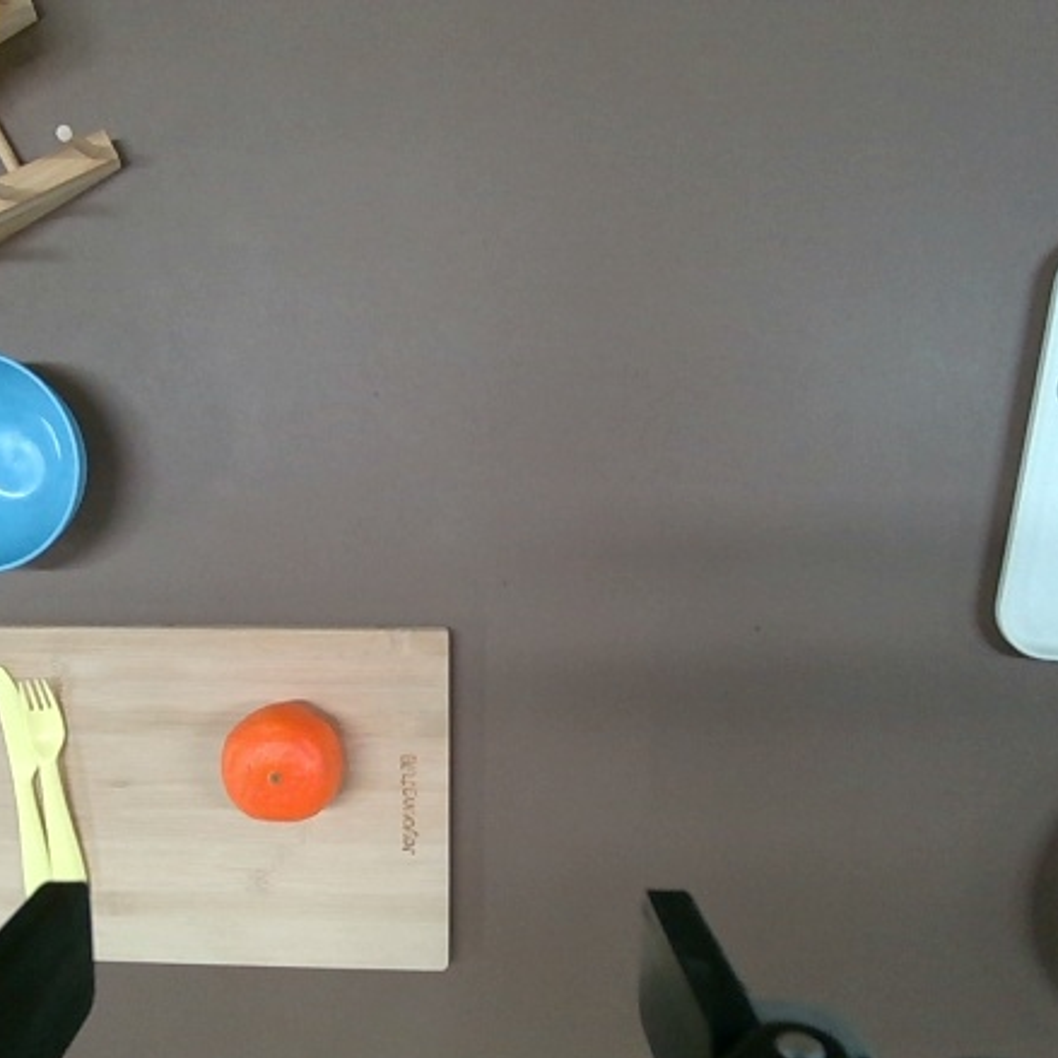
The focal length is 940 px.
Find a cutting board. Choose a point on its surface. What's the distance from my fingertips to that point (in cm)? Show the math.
Where the fingertips would meet: at (368, 941), depth ~ 16.4 cm
Cutting board: at (196, 880), depth ~ 63.7 cm
Ahead = object depth - fingertip depth = 63.7 - 16.4 = 47.3 cm
Right of the fingertips ~ -14.7 cm
Down from the fingertips ~ 13.7 cm
Straight-line distance = sqrt(ahead**2 + right**2 + down**2) = sqrt(47.3**2 + (-14.7)**2 + 13.7**2) = 51.4 cm
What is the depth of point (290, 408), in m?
0.599
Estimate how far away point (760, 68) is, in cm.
55.8
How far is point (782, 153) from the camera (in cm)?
56.5
